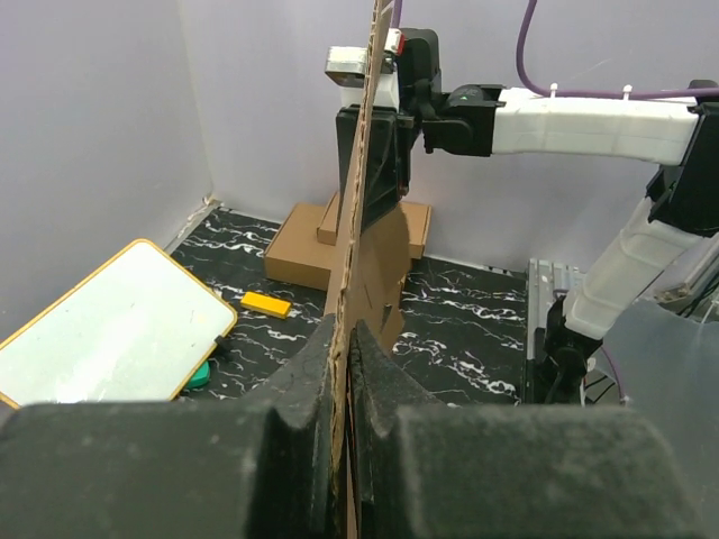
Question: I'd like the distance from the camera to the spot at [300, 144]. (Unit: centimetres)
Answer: Around 90.2 cm

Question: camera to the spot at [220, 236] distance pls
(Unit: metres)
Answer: Around 0.948 m

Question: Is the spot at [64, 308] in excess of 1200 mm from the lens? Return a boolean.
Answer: False

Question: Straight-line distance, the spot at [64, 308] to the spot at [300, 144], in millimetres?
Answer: Around 522 mm

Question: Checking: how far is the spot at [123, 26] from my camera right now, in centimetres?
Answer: Around 70.2 cm

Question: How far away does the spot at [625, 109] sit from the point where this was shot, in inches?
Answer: Around 15.8 in

